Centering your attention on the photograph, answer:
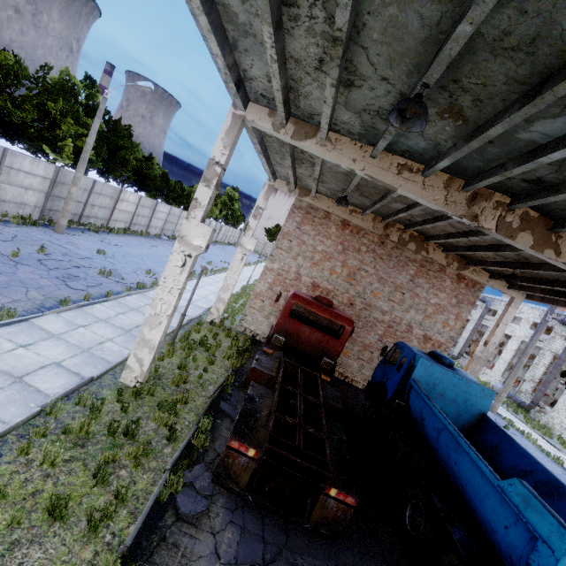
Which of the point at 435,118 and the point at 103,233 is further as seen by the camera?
the point at 103,233

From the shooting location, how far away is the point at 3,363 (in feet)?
21.7

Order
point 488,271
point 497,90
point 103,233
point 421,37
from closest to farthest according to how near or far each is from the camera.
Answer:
point 421,37
point 497,90
point 488,271
point 103,233

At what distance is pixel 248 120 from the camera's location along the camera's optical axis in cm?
688

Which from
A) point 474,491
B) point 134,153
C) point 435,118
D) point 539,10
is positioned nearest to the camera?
point 539,10

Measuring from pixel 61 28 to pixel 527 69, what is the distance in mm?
115782

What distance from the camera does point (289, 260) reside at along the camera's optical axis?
48.6 feet

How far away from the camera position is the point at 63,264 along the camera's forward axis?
13.3 metres

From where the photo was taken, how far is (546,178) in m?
5.37

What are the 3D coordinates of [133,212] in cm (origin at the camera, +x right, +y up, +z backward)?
(-1402, 658, -2647)

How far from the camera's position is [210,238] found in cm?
726

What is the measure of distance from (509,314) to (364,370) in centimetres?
740

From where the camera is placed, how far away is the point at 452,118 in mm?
4703

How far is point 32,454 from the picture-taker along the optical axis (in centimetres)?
507

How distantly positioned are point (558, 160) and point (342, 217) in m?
9.25

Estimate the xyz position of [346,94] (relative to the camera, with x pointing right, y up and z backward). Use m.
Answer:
(1.14, 3.41, -5.11)

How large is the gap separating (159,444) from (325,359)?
21.2ft

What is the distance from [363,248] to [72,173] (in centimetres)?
1912

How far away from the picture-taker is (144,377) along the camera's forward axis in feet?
25.4

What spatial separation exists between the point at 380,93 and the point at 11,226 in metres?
19.1

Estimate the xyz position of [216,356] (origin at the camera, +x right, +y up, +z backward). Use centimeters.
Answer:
(-271, -300, -1149)

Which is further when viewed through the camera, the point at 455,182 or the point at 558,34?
the point at 455,182

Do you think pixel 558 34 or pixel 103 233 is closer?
pixel 558 34
